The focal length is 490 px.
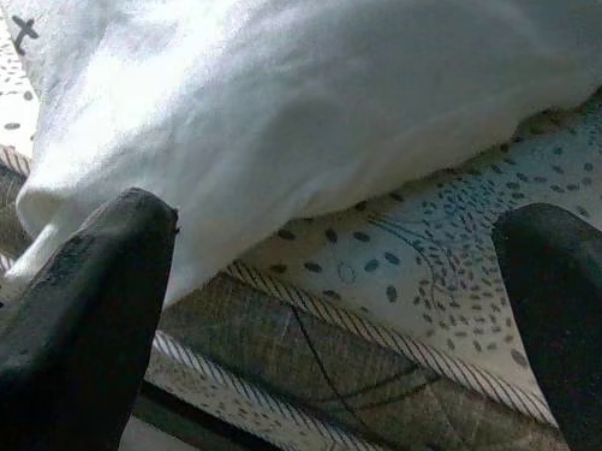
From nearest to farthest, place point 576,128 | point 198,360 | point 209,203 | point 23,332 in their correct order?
1. point 23,332
2. point 209,203
3. point 198,360
4. point 576,128

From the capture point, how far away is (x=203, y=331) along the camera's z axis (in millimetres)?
269

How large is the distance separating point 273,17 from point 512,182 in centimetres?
20.3

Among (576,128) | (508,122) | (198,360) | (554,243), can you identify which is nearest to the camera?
(554,243)

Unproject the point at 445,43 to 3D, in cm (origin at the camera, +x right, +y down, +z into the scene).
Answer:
(5.0, -6.3, 16.6)

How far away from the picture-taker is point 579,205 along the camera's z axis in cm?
28.4

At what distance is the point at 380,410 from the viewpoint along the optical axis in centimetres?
24.9

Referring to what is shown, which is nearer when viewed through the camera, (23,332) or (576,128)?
(23,332)

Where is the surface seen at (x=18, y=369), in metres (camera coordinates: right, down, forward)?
(-0.031, 0.016, 0.055)

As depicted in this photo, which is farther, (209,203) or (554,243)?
(209,203)

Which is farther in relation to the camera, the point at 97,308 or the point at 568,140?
the point at 568,140

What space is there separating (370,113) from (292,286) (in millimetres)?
109

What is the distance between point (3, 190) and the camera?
0.276 metres

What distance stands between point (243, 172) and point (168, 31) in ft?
0.169

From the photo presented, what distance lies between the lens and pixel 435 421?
0.784ft

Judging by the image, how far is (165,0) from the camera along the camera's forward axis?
154 mm

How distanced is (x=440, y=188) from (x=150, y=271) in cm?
22.3

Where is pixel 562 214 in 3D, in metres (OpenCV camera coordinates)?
(0.047, -0.002, 0.088)

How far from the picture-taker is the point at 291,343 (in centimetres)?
24.9

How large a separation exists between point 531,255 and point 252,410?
23.5cm

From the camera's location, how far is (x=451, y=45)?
16.8 cm

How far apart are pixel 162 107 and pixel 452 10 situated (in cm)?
10.1

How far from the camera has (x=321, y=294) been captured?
0.240 m
